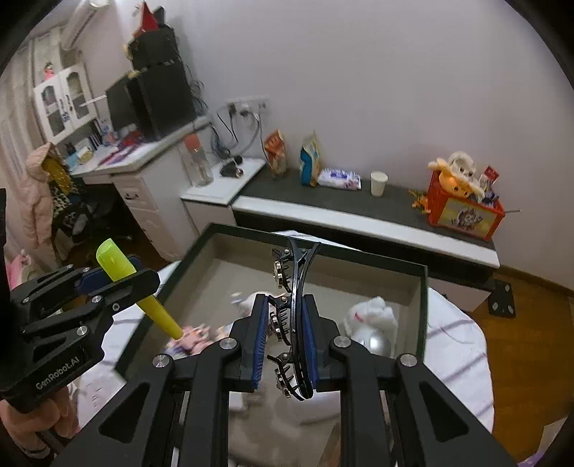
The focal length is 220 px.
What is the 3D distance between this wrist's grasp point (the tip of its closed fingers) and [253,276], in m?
0.165

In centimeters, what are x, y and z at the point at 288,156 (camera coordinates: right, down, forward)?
(3.0, -46.3, 106.9)

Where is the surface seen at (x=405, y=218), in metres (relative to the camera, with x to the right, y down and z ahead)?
(0.486, -0.113, 0.779)

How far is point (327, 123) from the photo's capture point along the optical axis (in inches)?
34.14

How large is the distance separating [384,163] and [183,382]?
1.065m

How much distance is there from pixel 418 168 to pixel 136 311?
110.5 centimetres

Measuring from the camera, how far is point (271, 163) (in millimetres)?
1001

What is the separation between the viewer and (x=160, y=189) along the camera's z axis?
0.878 m

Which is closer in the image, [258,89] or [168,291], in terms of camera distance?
[168,291]

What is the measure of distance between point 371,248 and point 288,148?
63.5cm

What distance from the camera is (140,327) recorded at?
0.196m

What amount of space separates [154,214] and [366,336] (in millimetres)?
1050

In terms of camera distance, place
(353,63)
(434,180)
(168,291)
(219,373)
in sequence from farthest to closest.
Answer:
(434,180) → (353,63) → (168,291) → (219,373)

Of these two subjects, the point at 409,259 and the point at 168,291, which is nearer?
the point at 168,291

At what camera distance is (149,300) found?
141 mm

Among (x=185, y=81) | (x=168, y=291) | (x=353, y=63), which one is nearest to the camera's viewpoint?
(x=168, y=291)

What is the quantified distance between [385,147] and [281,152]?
483 mm

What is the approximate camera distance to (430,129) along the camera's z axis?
677 mm

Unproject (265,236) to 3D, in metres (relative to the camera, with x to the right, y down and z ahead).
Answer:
(-0.022, -0.012, 0.274)

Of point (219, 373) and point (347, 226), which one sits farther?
point (347, 226)

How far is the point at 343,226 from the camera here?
784 millimetres

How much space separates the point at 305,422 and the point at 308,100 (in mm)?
1050

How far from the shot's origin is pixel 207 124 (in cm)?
103.9

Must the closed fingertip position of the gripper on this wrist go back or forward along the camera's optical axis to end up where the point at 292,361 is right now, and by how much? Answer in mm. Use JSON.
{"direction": "back", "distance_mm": 35}

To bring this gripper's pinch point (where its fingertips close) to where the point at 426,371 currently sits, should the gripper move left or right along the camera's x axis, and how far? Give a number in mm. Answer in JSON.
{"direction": "right", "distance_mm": 48}

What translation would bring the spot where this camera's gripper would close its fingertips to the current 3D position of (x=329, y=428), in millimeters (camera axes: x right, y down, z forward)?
(43, 138, 26)

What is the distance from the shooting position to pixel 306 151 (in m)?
0.849
